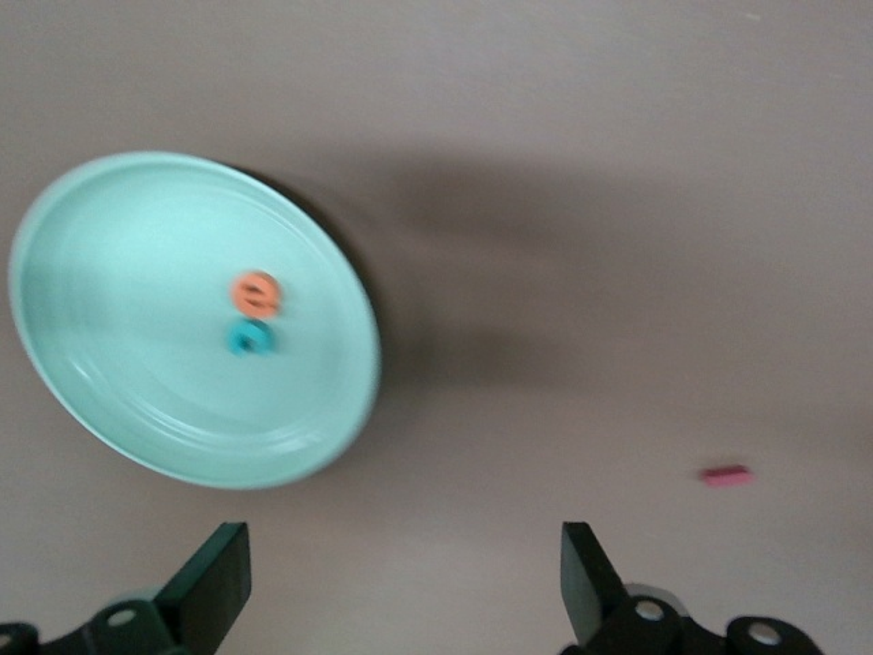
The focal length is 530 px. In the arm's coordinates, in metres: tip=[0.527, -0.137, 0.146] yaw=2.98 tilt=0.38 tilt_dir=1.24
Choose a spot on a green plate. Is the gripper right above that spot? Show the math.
Green plate: pixel (131, 249)
Spot straight below the gripper: (440, 323)
Gap right in the image ~ -0.167 m
Gap up in the image ~ 0.045 m
Image right, in the arm's axes = (cos(yaw), sin(yaw)) = (cos(2.98), sin(2.98)) = (-0.987, 0.161)
Image up, in the arm's axes = (-sin(yaw), cos(yaw)) = (-0.161, -0.987)
Move = gap right * image right + gap up * image up = -0.167 * (-0.987, 0.161) + 0.045 * (-0.161, -0.987) = (0.158, -0.071) m
New position = tip + move = (0.527, -0.137) + (0.158, -0.071) = (0.685, -0.208) m
Length of the move = sqrt(0.158**2 + (-0.071)**2) = 0.173 m
Lined up (within 0.02 m)? 0.173 >= 0.02, so no
